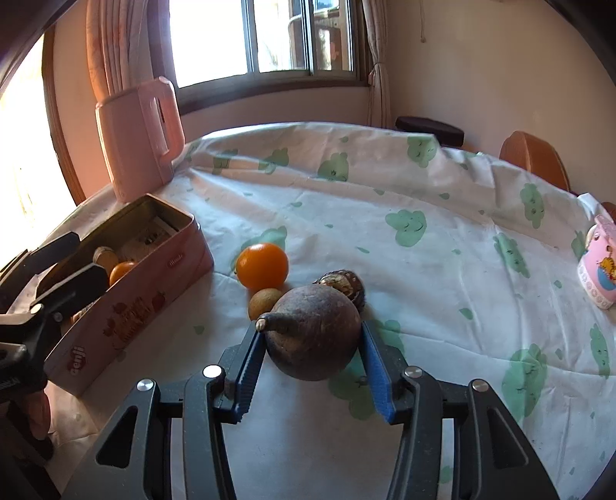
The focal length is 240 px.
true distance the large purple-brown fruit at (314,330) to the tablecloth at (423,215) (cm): 20.1
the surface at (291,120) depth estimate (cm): 135.4
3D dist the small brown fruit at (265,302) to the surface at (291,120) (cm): 156.6
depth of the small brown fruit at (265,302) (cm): 14.1
